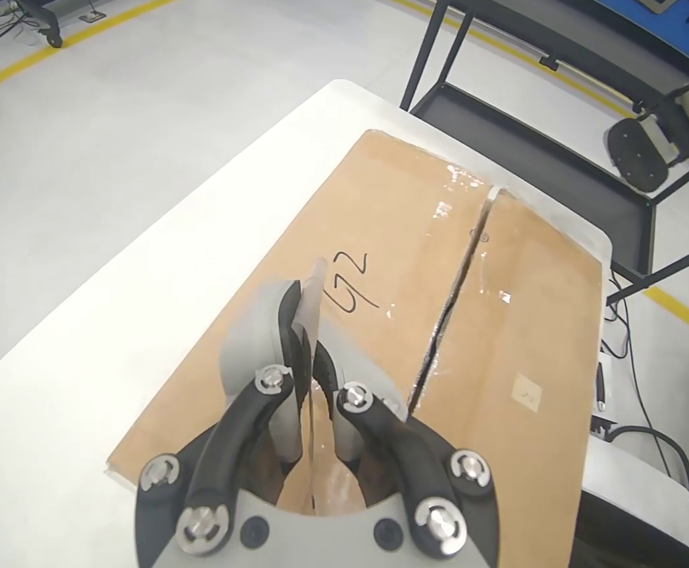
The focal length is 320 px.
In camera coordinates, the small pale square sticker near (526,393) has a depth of 0.191 meters.
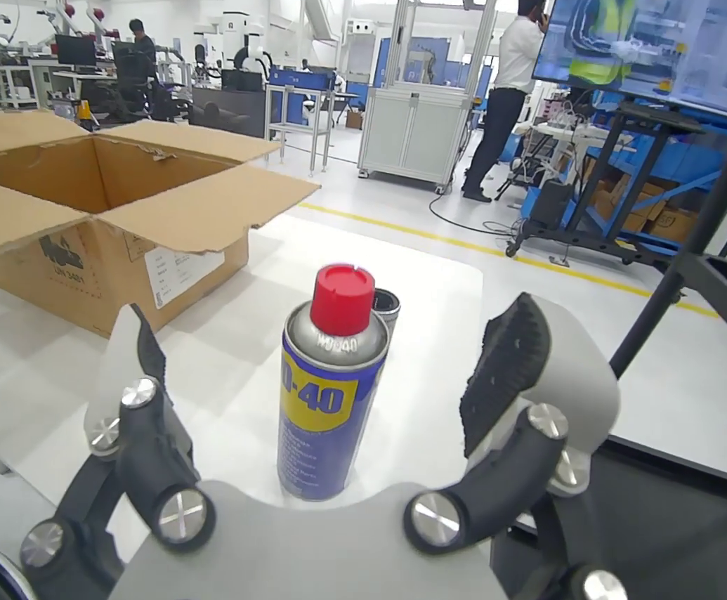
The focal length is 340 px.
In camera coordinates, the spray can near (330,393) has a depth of 0.189 meters.
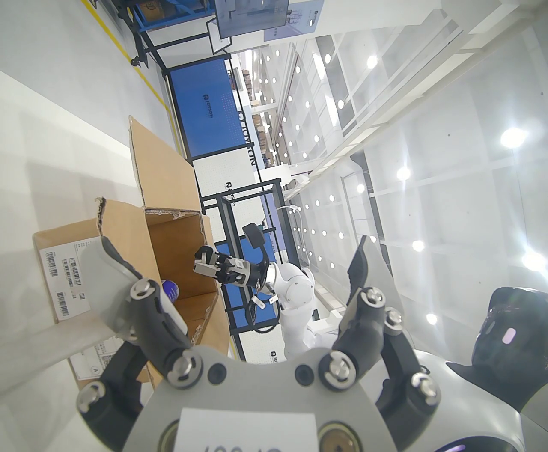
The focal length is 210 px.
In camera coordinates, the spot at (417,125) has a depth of 4.059 meters.
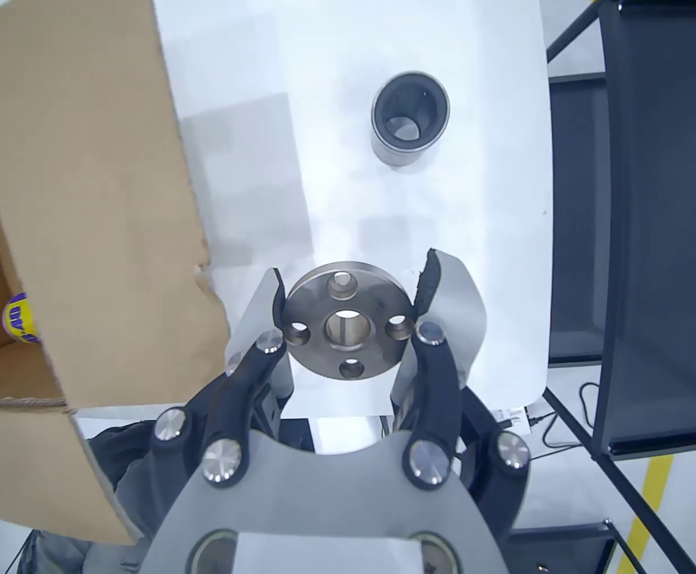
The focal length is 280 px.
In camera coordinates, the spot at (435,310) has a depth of 0.084 meters.
